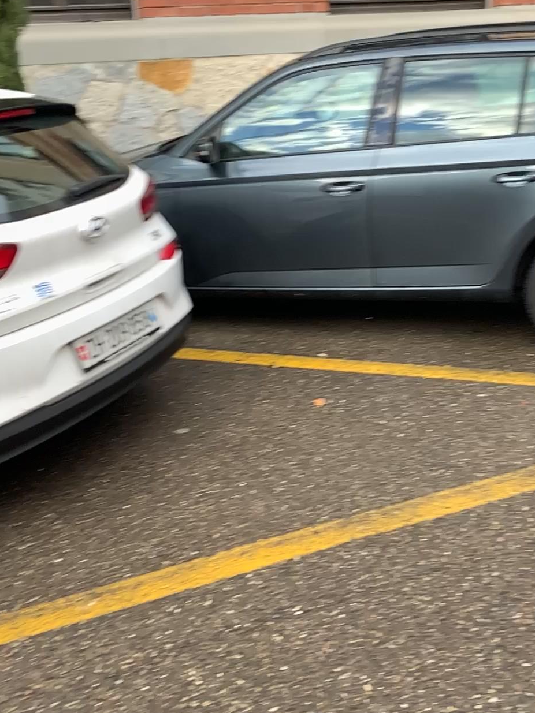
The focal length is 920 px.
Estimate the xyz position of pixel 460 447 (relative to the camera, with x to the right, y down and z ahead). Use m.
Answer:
(0.74, 0.35, 3.49)

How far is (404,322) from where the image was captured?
15.8 feet

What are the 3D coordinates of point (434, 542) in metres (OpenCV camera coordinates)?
(0.53, 0.59, 2.88)

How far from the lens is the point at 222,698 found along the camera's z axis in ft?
7.53

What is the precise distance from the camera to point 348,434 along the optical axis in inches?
145

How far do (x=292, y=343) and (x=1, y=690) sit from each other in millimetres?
2590

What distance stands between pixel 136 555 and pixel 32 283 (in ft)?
3.16

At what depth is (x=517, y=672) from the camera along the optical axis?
228 centimetres

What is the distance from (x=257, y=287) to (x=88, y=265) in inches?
65.6

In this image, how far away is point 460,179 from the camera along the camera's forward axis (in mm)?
4323

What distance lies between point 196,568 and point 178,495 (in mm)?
509

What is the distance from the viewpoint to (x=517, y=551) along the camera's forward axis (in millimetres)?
2786

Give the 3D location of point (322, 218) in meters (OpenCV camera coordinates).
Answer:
(0.27, -0.68, 4.54)

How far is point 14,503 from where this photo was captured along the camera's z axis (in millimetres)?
3370

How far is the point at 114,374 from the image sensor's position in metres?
3.44

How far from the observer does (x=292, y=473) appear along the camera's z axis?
341 centimetres
